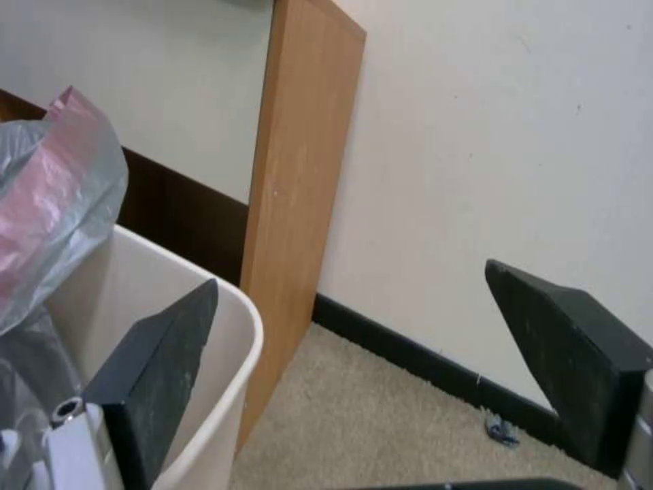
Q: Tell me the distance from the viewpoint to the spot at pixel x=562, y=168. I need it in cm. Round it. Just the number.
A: 54
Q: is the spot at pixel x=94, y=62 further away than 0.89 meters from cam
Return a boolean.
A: false
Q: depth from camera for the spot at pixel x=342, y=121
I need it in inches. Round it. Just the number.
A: 22
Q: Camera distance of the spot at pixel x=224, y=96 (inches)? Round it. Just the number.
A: 13
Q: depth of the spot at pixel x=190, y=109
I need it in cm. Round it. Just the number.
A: 34
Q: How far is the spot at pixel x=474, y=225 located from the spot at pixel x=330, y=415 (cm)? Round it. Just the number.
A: 37
